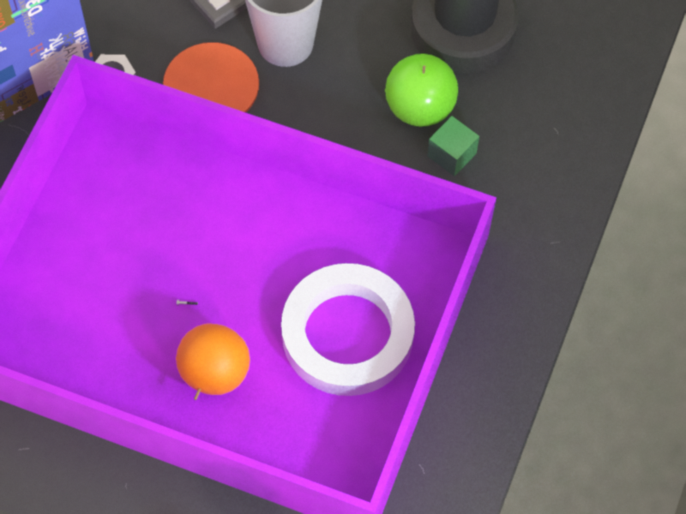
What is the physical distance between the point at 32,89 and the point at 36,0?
125 millimetres

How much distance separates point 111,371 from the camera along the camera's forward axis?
4.617ft

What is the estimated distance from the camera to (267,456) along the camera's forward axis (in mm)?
1376

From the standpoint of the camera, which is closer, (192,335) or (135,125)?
(192,335)

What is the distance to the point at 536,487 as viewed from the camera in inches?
83.65

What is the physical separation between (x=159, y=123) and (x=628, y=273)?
954 mm

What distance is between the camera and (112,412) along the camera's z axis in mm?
1315

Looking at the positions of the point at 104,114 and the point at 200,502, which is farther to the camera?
the point at 104,114

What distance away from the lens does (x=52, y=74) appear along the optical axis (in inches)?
59.26

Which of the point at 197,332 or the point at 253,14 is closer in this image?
the point at 197,332

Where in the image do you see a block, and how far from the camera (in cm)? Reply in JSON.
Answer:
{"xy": [453, 146], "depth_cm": 147.4}

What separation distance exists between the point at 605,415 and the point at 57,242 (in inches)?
37.71

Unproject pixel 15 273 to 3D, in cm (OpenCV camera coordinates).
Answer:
(-29.1, 1.5, 144.6)

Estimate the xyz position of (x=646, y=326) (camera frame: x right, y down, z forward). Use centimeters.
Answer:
(41.5, 9.5, 222.5)

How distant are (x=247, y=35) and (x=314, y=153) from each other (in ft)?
0.595

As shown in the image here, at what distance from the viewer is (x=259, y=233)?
57.73 inches

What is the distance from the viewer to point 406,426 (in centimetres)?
131.3

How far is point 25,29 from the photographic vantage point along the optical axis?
142.5 centimetres
